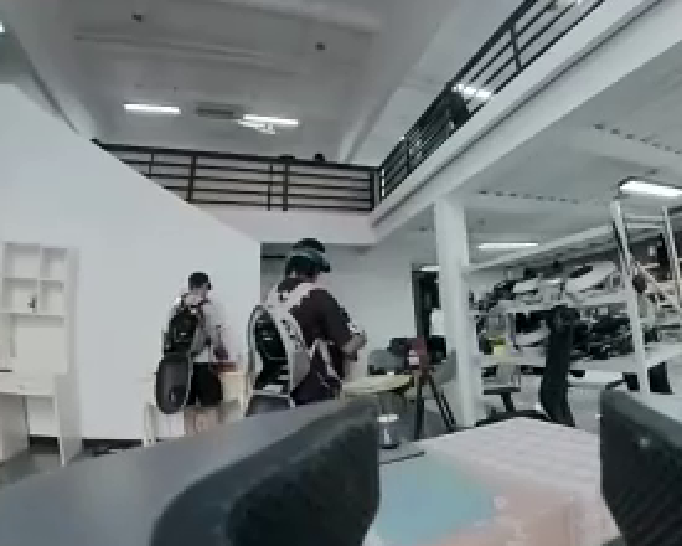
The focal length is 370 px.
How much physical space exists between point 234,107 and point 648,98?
27.419 feet

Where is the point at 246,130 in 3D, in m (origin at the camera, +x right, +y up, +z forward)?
(-2.416, 3.330, 9.116)

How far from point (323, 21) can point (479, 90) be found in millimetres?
3908

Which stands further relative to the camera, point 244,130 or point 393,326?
point 244,130

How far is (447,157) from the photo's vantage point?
3388 millimetres

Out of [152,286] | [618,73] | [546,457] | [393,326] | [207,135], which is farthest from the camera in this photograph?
[207,135]

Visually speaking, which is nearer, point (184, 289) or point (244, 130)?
point (184, 289)

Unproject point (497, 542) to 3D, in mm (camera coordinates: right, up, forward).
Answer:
(252, -539, 624)

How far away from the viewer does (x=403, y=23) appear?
521.0 centimetres

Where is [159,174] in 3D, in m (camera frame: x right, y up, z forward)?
(-2.747, 1.345, 5.683)

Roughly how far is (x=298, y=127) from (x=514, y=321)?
7.51 metres

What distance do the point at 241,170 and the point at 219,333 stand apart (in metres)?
2.89

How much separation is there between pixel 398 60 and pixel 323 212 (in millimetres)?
2746

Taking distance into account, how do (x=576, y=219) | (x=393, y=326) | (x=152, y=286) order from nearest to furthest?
1. (x=152, y=286)
2. (x=576, y=219)
3. (x=393, y=326)

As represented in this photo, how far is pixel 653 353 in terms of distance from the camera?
5.664 ft

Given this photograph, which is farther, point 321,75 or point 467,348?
point 321,75

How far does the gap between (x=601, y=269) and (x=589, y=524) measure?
6.328 ft

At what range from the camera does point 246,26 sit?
6094 mm

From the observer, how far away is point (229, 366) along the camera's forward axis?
385.2 cm

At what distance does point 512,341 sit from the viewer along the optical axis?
3.10m

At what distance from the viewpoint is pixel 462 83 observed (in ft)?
12.26

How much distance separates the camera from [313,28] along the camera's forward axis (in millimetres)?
6125

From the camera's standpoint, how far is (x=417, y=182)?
4.14 meters
